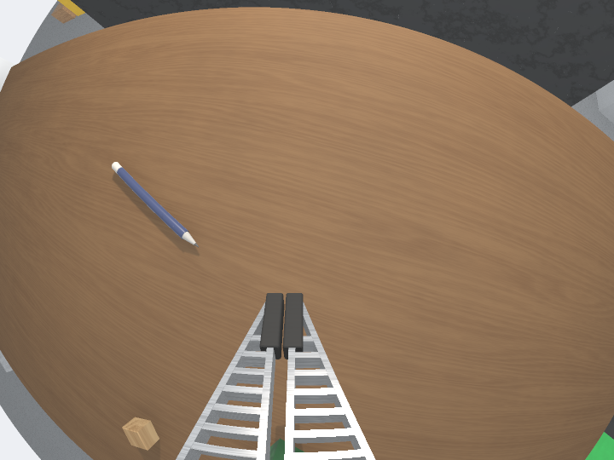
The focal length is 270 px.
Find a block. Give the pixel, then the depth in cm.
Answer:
[141, 433], 18.1 cm

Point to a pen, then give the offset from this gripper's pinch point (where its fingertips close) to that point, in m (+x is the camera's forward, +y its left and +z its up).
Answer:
[153, 204], offset (0.074, 0.117, 0.054)

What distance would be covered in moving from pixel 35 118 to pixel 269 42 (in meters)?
0.42

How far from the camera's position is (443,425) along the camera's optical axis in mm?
168

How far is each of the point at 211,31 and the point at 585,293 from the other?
45.3cm

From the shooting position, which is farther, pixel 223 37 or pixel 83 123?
pixel 83 123

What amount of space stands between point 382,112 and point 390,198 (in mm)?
67

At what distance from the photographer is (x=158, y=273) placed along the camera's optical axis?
8.01 inches

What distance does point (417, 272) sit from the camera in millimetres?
177

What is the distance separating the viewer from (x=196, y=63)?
20.6cm

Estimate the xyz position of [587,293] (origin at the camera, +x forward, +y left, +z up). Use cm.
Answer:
(15.1, -27.4, -6.2)

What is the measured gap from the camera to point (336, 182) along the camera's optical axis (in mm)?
187

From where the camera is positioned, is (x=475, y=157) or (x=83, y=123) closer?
(x=475, y=157)

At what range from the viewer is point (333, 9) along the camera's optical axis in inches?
18.18

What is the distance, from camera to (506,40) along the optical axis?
344 millimetres

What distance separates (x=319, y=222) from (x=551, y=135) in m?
0.23

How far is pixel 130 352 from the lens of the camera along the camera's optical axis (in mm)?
207

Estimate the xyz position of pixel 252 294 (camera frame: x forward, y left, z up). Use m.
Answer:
(0.192, 0.040, -0.048)
